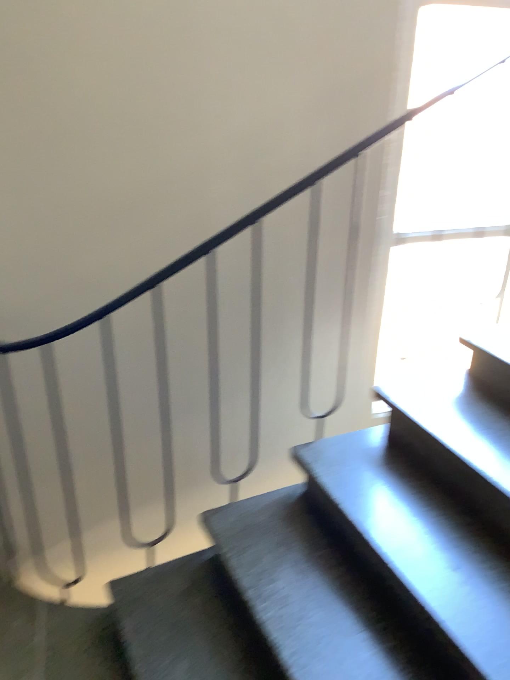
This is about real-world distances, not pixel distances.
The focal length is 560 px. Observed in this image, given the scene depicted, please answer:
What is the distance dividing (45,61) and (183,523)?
5.61ft

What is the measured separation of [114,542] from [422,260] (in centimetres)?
158

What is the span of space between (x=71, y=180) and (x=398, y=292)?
1.14m

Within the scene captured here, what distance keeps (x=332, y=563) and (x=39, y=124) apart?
4.91ft

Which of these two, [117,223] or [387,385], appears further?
[387,385]

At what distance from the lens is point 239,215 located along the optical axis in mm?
1847

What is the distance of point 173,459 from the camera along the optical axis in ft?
7.10

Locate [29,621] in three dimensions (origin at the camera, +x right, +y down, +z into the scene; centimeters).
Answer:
(-74, 95, 185)

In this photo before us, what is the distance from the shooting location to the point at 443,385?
6.41ft

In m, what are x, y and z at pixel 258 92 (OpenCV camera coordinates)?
(0.01, -0.74, 1.74)

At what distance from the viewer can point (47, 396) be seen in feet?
6.18

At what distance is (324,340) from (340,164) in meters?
0.73

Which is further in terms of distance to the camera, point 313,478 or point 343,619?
point 313,478

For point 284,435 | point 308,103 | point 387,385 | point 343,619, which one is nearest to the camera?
point 343,619

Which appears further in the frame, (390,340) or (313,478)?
(390,340)

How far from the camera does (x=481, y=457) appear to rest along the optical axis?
62.5 inches

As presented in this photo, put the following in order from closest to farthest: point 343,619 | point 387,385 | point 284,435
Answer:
1. point 343,619
2. point 387,385
3. point 284,435

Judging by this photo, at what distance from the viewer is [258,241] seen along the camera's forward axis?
1.67m

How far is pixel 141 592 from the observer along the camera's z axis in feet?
5.62

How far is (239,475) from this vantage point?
7.56ft

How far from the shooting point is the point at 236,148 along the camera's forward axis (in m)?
1.79

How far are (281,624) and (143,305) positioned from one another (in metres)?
1.04

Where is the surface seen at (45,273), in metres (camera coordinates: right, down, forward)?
(-0.64, -0.18, 1.74)
